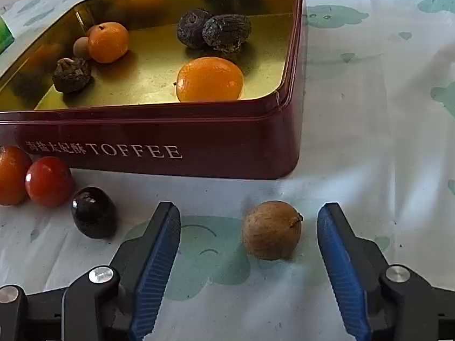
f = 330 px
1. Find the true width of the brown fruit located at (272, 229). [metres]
0.024 metres.
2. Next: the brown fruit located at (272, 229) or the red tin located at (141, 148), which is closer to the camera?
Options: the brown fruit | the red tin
the brown fruit
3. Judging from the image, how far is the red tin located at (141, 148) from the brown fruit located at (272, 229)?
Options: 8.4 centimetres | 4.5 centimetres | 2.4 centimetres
8.4 centimetres
